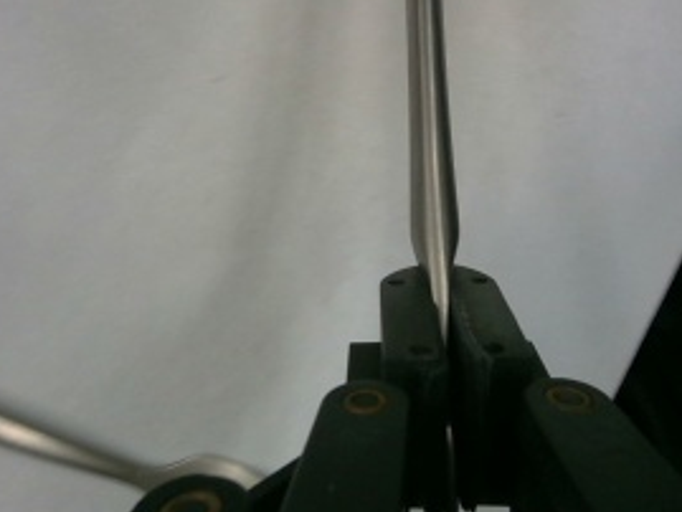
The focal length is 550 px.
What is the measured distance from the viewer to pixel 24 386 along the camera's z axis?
0.473 feet

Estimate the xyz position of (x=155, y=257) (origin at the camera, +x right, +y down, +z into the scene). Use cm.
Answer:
(-4.8, 0.0, 14.9)

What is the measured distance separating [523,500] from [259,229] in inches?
3.96

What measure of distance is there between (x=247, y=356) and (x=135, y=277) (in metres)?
0.035

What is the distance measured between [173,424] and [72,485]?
1.12 inches

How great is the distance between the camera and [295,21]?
0.155 m

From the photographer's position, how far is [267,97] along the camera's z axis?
153mm

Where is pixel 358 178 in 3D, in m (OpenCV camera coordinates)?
(0.005, -0.021, 0.154)

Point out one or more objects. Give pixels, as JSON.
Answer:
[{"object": "shaft", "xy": [432, 135]}]

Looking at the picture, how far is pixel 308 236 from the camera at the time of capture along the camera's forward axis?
15.2 centimetres

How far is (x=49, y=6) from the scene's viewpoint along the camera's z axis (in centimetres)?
15.0

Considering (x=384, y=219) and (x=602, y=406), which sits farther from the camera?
(x=384, y=219)

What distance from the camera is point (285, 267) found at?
0.151 metres

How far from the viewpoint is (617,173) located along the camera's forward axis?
161mm

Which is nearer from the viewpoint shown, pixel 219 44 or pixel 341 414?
pixel 341 414

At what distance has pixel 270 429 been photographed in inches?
5.85

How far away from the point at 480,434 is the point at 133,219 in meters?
0.109

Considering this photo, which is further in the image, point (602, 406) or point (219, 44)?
point (219, 44)
